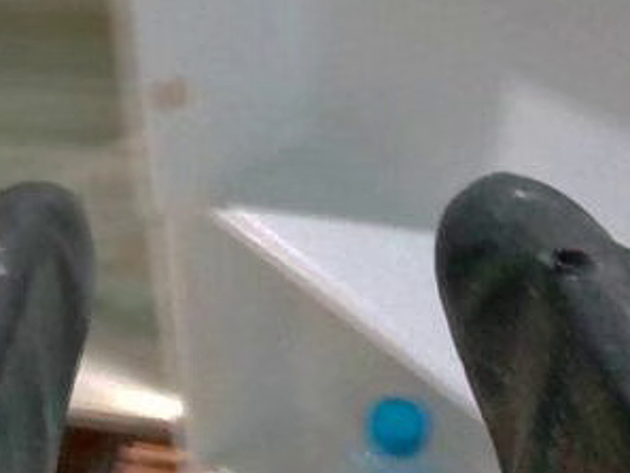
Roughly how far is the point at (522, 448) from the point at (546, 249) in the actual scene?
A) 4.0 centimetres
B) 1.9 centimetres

B) 1.9 centimetres

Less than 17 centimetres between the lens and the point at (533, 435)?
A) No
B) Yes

B) Yes

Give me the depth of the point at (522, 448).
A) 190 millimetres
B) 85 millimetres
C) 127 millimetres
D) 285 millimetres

B) 85 millimetres

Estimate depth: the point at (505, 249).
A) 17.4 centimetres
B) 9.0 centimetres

B) 9.0 centimetres

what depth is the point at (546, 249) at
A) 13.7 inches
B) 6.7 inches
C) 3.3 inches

C) 3.3 inches

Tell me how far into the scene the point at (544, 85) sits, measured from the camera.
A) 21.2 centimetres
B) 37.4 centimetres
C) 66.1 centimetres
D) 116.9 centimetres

B) 37.4 centimetres

